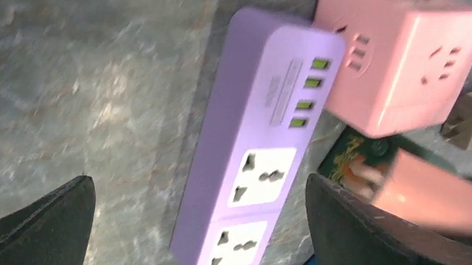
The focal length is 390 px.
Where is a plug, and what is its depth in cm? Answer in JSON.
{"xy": [413, 32], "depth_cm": 15.8}
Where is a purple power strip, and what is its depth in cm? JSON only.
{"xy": [283, 55], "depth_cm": 17.1}
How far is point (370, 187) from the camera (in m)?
0.242
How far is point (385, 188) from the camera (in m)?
0.171
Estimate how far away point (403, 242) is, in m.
0.082
